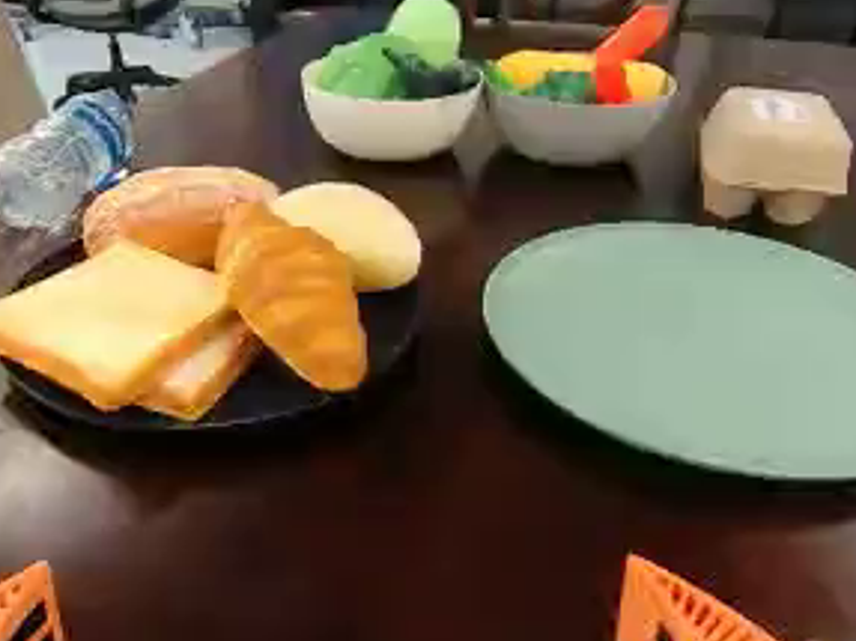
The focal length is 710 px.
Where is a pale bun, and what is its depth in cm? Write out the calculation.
Location: (362, 231)
Edges: (310, 185), (413, 280)
Span in the image = √((413 − 310)² + (280 − 185)²) = 140 px
Actual span ≈ 8.9 cm
Depth = focal length × actual span ÷ span in the image = 710 × 8.9 ÷ 140 = 45.1 cm
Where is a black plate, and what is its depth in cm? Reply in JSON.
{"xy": [395, 338], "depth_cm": 41.5}
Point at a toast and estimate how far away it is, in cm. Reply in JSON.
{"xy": [105, 317], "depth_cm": 37.5}
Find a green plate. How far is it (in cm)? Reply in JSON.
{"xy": [729, 344], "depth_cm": 41.0}
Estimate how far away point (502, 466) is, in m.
0.346
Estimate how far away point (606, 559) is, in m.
0.301
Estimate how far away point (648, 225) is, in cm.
51.5
